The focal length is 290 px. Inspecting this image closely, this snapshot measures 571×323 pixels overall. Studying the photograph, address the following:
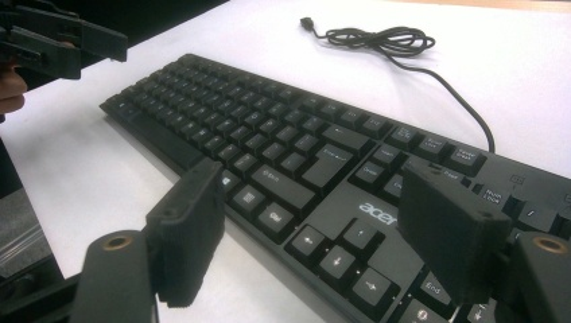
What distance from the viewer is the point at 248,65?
363 millimetres

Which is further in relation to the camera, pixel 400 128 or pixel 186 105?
pixel 186 105

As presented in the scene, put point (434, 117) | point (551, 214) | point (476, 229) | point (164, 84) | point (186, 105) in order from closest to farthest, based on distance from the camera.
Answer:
point (476, 229) < point (551, 214) < point (434, 117) < point (186, 105) < point (164, 84)

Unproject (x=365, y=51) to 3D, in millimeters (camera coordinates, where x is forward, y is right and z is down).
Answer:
(335, 92, -126)

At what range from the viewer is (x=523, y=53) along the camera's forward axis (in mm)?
272

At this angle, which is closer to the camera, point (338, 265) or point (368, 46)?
point (338, 265)

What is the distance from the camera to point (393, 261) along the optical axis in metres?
0.14

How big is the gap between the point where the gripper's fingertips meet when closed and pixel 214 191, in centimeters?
3.9

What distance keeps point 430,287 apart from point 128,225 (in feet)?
0.64

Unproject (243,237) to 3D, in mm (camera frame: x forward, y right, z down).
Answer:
(185, -26, 48)

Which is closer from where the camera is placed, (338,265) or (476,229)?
(476,229)

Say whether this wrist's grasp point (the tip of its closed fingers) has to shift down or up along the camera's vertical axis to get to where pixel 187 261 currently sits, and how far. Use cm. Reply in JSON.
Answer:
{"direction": "down", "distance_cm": 1.7}

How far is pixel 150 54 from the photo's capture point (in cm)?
45.6

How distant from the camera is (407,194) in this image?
3.64 inches

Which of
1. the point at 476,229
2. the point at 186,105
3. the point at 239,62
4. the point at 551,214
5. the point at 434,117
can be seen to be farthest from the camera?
the point at 239,62

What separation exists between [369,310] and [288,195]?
0.247 feet

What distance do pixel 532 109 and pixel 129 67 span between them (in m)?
0.47

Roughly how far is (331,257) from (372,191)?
1.88 inches

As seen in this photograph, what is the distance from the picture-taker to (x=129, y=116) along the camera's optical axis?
288mm

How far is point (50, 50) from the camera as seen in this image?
20.1 centimetres

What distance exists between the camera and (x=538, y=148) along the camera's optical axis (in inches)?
7.47

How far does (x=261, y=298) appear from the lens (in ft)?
0.51

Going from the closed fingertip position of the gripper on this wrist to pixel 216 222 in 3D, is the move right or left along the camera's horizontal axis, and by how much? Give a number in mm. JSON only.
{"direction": "left", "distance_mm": 30}

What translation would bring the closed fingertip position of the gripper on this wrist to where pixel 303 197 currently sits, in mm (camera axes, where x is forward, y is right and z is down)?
(62, 2, 15)

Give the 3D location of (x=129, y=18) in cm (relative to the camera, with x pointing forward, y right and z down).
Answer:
(53.5, -28.5, -26.4)

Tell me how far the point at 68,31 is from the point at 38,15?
0.83 inches

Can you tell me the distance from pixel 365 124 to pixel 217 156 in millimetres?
110
